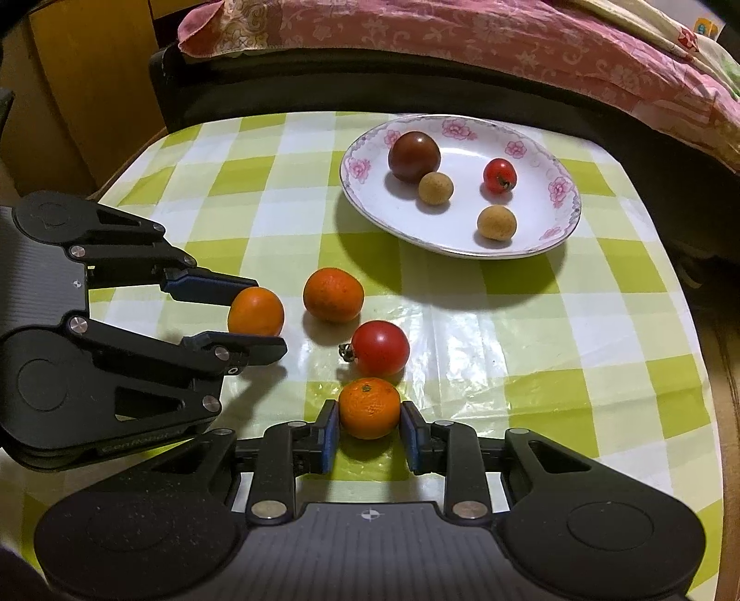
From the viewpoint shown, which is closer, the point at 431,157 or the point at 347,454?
the point at 347,454

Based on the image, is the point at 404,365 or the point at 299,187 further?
the point at 299,187

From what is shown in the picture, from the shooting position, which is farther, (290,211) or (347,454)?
(290,211)

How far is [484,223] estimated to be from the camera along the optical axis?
0.696 feet

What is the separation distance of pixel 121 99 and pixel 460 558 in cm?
91.8

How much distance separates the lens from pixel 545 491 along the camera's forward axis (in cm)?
5.7

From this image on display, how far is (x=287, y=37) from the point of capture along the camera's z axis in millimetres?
267

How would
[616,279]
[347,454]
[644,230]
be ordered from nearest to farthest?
[347,454]
[616,279]
[644,230]

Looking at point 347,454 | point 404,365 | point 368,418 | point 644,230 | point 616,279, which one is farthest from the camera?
point 644,230

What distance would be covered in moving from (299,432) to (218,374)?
46 millimetres

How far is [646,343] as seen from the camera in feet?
0.593

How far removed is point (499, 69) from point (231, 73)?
30.9 cm

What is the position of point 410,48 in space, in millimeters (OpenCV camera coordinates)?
(40, -284, 264)

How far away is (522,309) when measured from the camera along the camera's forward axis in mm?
202

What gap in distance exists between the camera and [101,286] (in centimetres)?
11.8

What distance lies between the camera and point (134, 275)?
13.0 cm

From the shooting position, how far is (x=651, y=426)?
15.3 centimetres

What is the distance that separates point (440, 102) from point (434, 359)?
11.20 inches

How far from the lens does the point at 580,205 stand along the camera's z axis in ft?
0.660

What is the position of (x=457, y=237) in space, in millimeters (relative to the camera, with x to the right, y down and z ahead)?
(58, -61, 224)

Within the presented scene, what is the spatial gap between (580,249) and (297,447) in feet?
0.797

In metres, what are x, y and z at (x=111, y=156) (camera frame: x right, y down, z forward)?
(-0.588, -0.384, 0.532)

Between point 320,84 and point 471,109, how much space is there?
0.543 feet
